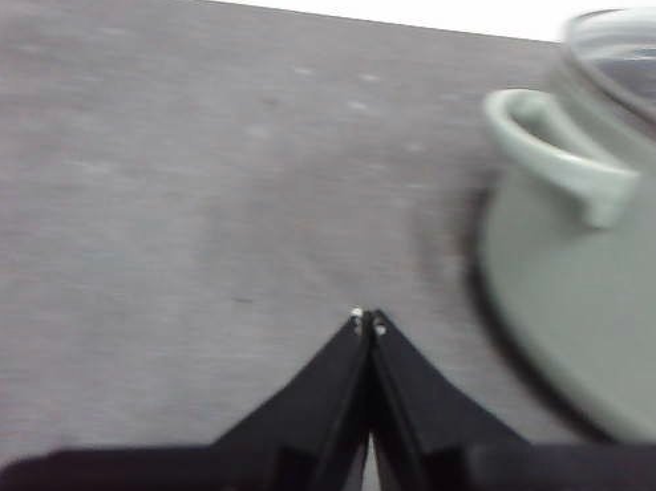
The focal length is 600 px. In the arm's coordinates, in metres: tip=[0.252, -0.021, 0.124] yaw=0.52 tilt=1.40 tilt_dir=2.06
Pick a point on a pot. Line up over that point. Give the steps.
Pot: pixel (650, 262)
Where the gripper would land: below the picture
Offset right in the picture ≈ 0.105 m
Offset up in the picture ≈ 0.075 m
Picture right, in the arm's axes = (cos(yaw), sin(yaw)) = (cos(0.52), sin(0.52)) = (0.868, 0.497)
Picture up, in the arm's axes = (-sin(yaw), cos(yaw)) = (-0.497, 0.868)
Move = offset right × picture right + offset up × picture up = 0.105 × (0.868, 0.497) + 0.075 × (-0.497, 0.868) = (0.054, 0.117) m
Goal = tip + move = (0.252, -0.021) + (0.054, 0.117) = (0.306, 0.096) m
Distance to move = √(0.054² + 0.117²) = 0.129 m
Lined up before the move (within 0.02 m)? 0.129 ≥ 0.02, so no
